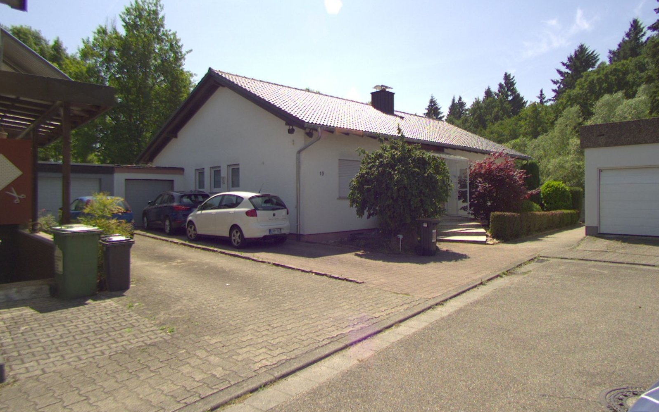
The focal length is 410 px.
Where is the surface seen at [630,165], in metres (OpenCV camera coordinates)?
(9.53, -1.25, 13.07)

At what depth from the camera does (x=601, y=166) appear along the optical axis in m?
13.6

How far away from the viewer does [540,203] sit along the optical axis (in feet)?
69.8

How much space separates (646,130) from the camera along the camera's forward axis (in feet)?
41.2

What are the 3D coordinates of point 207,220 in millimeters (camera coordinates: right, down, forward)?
(-3780, 442, 12671)

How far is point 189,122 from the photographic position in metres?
19.1

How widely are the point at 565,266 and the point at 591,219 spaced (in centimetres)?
597

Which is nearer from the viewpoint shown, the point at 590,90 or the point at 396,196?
the point at 396,196

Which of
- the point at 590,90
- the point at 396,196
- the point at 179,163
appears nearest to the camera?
the point at 396,196

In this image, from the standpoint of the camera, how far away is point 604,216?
44.8ft

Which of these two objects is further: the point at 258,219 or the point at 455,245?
the point at 455,245

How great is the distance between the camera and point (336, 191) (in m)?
14.0

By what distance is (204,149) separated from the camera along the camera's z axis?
18.0 metres

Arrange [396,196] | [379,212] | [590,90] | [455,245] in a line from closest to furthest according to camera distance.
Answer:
[396,196] → [379,212] → [455,245] → [590,90]

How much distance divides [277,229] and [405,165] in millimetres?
3997

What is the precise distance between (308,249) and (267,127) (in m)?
5.21

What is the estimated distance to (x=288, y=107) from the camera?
1309 centimetres

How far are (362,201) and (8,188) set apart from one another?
9635 millimetres

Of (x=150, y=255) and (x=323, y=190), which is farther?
(x=323, y=190)

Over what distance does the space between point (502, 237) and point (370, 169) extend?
19.3 ft

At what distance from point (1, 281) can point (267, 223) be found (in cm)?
817

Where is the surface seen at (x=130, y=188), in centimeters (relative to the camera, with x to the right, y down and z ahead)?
(-896, -76, 1834)

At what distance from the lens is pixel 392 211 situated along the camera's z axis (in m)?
10.7
